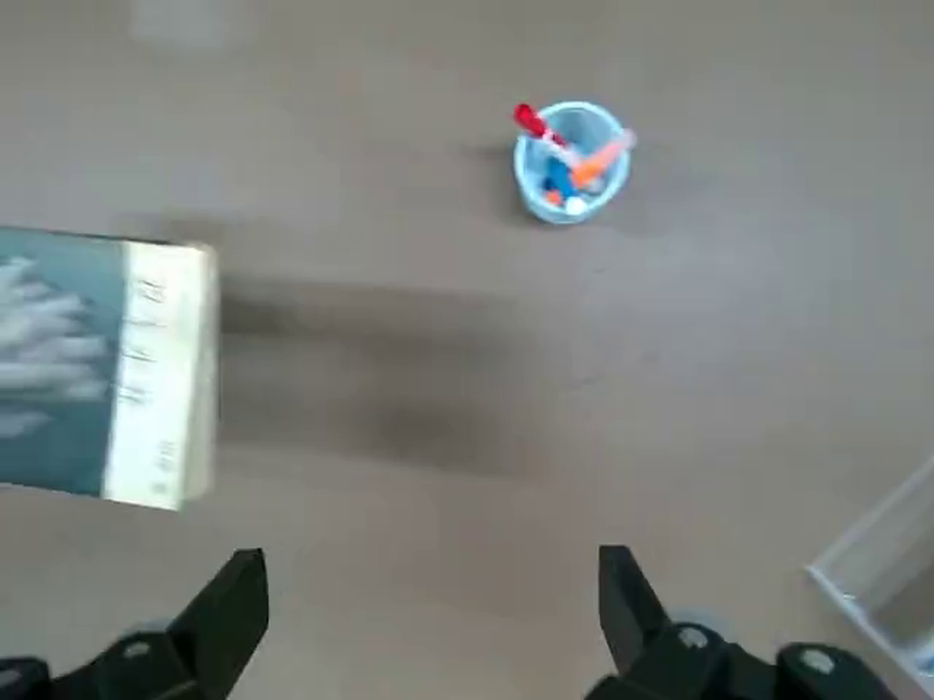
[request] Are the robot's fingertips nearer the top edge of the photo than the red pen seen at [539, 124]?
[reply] no
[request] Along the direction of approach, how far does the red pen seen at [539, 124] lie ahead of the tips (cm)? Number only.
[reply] 31.3
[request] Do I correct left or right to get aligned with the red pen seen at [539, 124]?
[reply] right
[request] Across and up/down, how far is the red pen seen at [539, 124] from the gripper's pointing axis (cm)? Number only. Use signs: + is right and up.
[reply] (6.3, 19.9)
